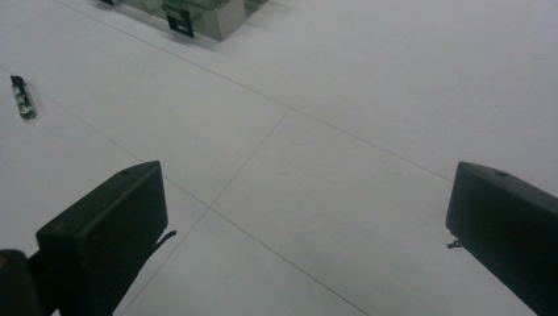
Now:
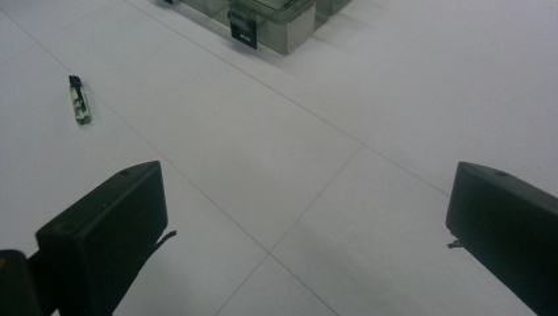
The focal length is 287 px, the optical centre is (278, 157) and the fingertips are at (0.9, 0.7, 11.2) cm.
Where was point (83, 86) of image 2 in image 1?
[27, 85]
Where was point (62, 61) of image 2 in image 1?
[4, 63]
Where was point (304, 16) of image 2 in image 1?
[233, 3]
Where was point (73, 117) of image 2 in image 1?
[17, 113]
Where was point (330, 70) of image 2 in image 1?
[262, 50]
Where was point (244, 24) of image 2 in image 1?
[177, 14]
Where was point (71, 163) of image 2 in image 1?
[18, 155]
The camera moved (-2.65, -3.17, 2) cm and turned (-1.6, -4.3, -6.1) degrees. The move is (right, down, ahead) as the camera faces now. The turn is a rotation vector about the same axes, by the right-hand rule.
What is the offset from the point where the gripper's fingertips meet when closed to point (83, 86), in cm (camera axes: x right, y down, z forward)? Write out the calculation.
Same point in image 1: (27, 85)
Lens distortion: small
Without the rotation = (27, 85) rotated by (1.6, 4.3, 6.1) degrees = (70, 57)
Parallax in y = 57 − 86 = -29 px
Pixels from centre = 57 − 157 = -100 px
Depth = (focal length × move down − pixels from centre × move ahead) ÷ parallax = (287 × (-3.17) − (-100) × 2) ÷ (-29) = (-909.79 − (-200)) ÷ (-29) = -709.79 ÷ (-29) = 24.5 cm
Right of the camera ≈ -16.8 cm
Down from the camera ≈ -6.1 cm
Offset = (right, down, depth) − fingertips = (-16.8, -6.1, 24.5) − (0.9, 0.7, 11.2) = (-17.7, -6.8, 13.3) cm
Is that point where the fingertips would close? no
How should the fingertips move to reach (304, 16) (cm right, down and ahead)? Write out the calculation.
Same point in image 1: (233, 3)
Lens distortion: small
Without the rotation = (233, 3) rotated by (1.6, 4.3, 6.1) degrees = (271, -9)
Parallax in x = 271 − 304 = -33 px
Pixels from centre = 271 − 278 = -7 px
Depth = (focal length × move right − pixels from centre × move ahead) ÷ parallax = (287 × (-2.65) − (-7) × 2) ÷ (-33) = (-760.55 − (-14)) ÷ (-33) = -746.55 ÷ (-33) = 22.6 cm
Right of the camera = (x − centre x) × depth ÷ focal length = (304 − 278) × 22.6 ÷ 287 = 2.0 cm
Down from the camera = (y − centre y) × depth ÷ focal length = (16 − 157) × 22.6 ÷ 287 = -11.1 cm
Offset = (right, down, depth) − fingertips = (2.0, -11.1, 22.6) − (0.9, 0.7, 11.2) = (1.1, -11.8, 11.4) cm
Is that point where the fingertips would close? no
